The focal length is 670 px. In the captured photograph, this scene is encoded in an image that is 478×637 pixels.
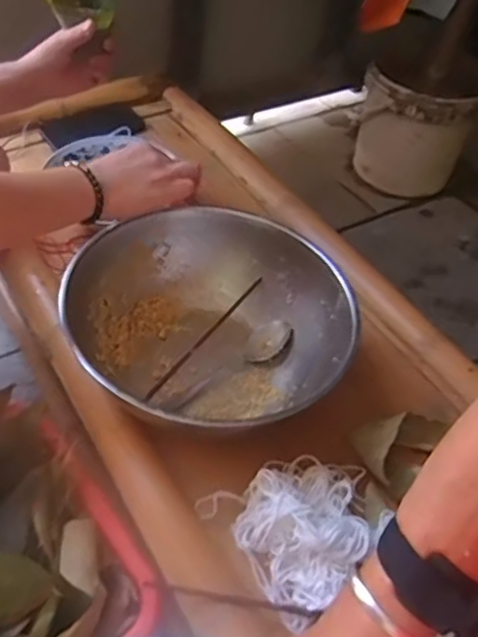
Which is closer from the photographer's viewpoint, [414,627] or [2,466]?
[414,627]

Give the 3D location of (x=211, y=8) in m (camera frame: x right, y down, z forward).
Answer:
(-0.068, -0.754, 1.607)

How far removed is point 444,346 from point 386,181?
0.831 metres

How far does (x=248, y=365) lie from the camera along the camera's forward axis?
0.795m

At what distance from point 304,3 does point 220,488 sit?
1355mm

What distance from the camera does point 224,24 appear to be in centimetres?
164.0

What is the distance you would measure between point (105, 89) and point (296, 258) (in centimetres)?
54.5

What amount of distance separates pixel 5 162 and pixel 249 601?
606 mm

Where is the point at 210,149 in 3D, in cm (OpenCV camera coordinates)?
(-4.7, -27.7, 108.7)

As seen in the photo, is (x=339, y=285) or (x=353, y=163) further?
(x=353, y=163)

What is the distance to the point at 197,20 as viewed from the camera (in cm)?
161.1

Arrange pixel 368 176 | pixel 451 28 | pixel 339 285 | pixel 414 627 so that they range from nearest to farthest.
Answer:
pixel 414 627, pixel 339 285, pixel 451 28, pixel 368 176

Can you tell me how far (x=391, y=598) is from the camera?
14.73 inches

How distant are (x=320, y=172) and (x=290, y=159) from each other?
0.267 ft

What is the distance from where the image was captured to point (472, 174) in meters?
1.692

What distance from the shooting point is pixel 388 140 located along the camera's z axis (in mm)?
1483

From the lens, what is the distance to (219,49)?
1.678 metres

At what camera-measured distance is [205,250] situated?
816 millimetres

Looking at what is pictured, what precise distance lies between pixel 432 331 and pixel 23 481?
51.7 centimetres

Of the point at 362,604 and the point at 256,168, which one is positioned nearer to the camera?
the point at 362,604

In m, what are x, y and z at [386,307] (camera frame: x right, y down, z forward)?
(0.188, -0.014, 0.869)

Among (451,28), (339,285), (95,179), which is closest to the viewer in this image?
(95,179)

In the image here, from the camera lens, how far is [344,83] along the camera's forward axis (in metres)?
1.789
